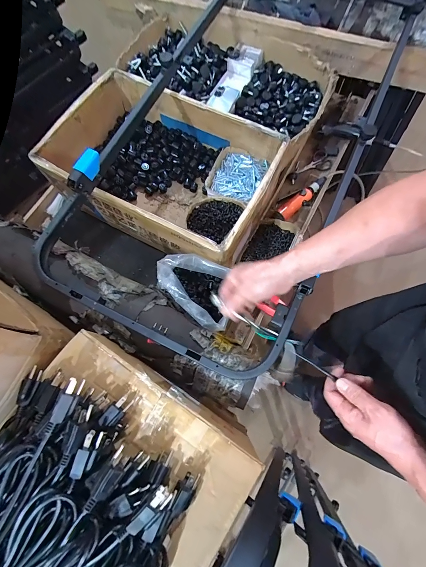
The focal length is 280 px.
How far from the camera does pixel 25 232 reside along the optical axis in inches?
23.60

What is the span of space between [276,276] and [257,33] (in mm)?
851

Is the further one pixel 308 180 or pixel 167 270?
pixel 308 180

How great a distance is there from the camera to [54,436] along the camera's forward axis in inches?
14.28

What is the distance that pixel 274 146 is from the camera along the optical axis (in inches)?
27.64

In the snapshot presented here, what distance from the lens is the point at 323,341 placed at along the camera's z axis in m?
0.958

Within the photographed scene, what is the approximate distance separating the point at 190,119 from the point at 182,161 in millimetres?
108

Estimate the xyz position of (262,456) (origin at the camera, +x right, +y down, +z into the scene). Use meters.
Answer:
(0.208, 0.726, 1.171)

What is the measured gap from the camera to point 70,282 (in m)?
0.549

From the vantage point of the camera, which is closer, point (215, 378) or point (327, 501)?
point (215, 378)

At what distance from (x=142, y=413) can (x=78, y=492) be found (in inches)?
4.49

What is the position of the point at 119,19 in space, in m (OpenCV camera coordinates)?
(-0.325, -0.925, 0.976)

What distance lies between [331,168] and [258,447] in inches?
44.30

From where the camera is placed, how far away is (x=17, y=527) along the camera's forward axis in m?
0.323

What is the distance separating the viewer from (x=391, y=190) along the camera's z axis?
14.61 inches

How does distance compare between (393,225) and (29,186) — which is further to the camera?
(29,186)

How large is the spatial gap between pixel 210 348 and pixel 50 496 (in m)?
0.288

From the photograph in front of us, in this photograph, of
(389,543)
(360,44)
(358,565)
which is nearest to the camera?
(358,565)

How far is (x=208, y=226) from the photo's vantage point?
71.1 centimetres

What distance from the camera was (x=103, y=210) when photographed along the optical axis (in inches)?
26.71

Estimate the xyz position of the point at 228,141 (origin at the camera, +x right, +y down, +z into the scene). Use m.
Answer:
(0.042, -0.386, 0.759)

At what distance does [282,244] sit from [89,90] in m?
0.643

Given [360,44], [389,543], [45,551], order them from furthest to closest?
1. [389,543]
2. [360,44]
3. [45,551]
